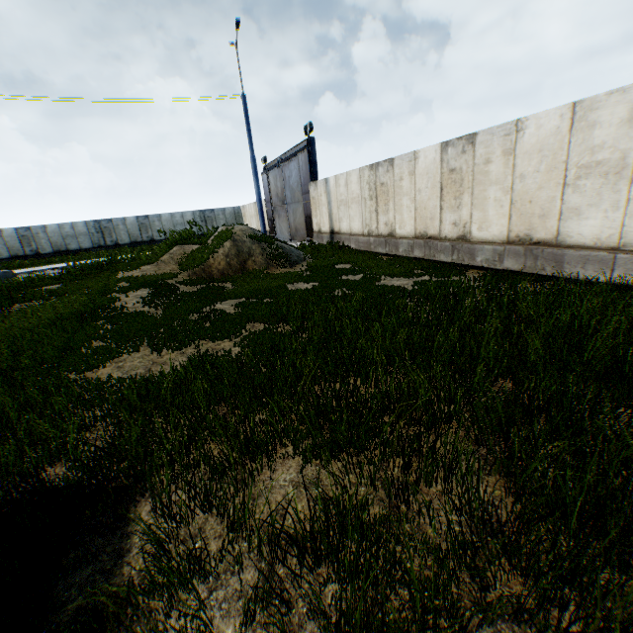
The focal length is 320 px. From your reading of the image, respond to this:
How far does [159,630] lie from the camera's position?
74.0 inches

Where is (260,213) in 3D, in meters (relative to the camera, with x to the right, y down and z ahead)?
(-3.01, -5.57, 17.06)

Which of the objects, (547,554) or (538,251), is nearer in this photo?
(547,554)

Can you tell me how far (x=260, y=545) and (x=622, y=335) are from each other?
4.95m

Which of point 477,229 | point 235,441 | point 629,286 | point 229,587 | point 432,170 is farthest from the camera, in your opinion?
point 432,170

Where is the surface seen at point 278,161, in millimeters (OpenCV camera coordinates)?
(-2831, -11508, 23531)

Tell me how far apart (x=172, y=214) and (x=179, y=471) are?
3990 cm

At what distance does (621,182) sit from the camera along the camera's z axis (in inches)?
241

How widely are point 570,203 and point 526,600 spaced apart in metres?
8.02

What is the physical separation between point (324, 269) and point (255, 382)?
8.00 m

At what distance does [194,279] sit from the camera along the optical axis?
11.0 metres

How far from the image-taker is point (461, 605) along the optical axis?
172 cm

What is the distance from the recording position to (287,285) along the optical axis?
10383mm

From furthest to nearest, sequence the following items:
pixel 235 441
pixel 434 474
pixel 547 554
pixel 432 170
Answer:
pixel 432 170
pixel 235 441
pixel 434 474
pixel 547 554

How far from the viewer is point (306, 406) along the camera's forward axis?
3383mm

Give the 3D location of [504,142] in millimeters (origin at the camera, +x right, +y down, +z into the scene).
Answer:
(4760, -4385, 7996)

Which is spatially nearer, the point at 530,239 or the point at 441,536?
the point at 441,536

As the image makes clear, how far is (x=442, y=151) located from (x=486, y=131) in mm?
1556

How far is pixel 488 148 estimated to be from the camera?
844 centimetres

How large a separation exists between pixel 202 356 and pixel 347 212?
42.0 feet

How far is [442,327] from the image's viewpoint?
5.25 meters

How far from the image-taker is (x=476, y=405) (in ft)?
11.0

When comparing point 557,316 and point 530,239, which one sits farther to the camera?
point 530,239
